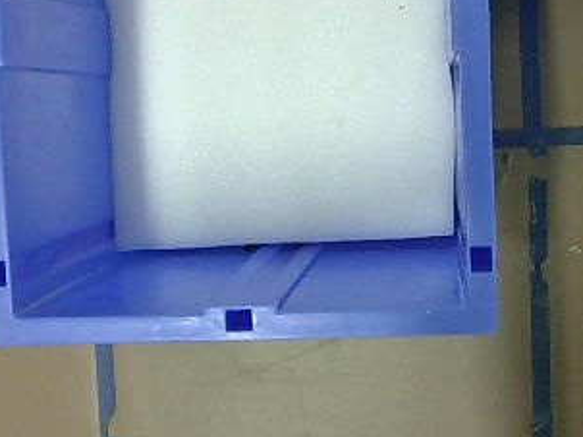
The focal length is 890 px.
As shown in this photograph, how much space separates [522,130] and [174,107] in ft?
0.59

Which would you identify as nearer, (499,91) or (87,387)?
(499,91)

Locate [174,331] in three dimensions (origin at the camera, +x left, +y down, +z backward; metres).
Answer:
(0.045, 0.044, -0.364)

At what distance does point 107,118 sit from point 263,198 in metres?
0.09

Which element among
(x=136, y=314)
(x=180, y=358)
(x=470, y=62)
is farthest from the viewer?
(x=180, y=358)

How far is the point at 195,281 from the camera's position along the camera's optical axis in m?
0.41

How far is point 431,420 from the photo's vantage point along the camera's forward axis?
19.42 inches

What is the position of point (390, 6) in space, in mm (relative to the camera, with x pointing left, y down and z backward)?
(-49, -105, -435)

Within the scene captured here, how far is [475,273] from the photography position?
34.0 centimetres

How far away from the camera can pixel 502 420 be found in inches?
19.15

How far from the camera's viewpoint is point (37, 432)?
534 mm

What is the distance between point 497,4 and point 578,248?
0.449 ft

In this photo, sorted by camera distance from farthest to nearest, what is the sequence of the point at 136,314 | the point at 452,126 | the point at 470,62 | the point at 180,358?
the point at 180,358 > the point at 452,126 > the point at 136,314 > the point at 470,62

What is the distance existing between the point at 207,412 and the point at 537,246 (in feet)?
0.67

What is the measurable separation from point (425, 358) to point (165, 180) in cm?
16.8

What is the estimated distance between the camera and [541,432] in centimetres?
48.4

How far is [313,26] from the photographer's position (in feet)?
1.45

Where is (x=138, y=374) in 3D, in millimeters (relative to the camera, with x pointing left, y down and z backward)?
(83, 85, -518)

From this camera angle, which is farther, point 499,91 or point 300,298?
point 499,91

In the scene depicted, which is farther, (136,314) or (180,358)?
(180,358)

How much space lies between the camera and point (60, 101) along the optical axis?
41.4 centimetres

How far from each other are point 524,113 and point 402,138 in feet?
0.23

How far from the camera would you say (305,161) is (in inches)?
17.74
